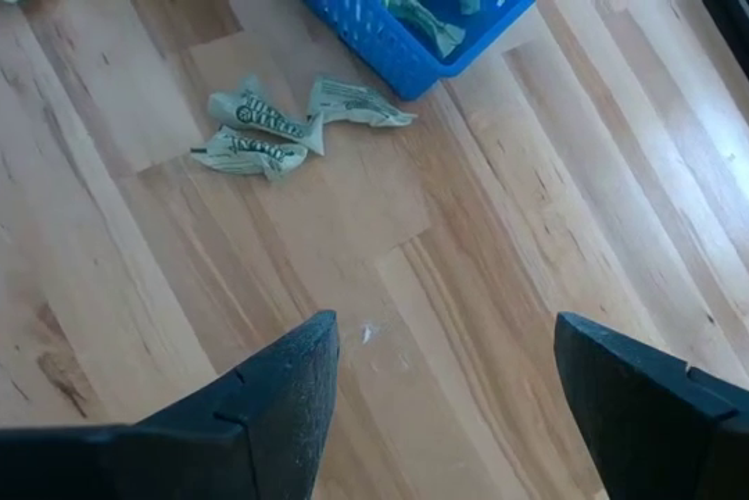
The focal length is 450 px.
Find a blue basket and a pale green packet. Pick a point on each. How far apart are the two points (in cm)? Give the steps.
Blue basket: at (390, 46), depth ≈ 22.2 cm
Pale green packet: at (346, 102), depth ≈ 23.4 cm
Gap across the image ≈ 3.3 cm
Depth gap = 23.4 - 22.2 = 1.2 cm
Distance = √(gap across the image² + depth gap²) = √(3.3² + 1.2²) = 3.5 cm
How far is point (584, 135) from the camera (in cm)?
28.2
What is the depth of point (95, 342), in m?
0.190
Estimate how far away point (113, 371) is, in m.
0.190
